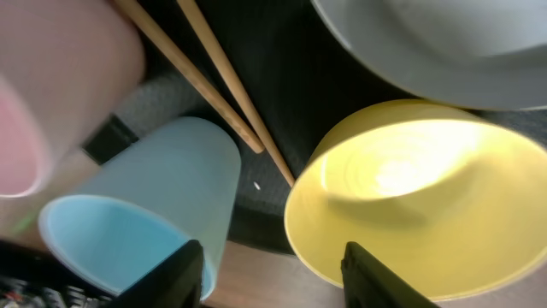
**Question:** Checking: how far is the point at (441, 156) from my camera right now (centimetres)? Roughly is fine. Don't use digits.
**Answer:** sixteen centimetres

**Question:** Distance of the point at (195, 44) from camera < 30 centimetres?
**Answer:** yes

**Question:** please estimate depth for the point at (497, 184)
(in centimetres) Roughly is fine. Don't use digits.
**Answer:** fourteen centimetres

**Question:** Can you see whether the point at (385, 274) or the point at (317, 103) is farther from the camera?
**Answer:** the point at (317, 103)

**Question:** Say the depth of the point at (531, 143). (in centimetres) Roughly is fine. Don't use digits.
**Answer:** ten centimetres

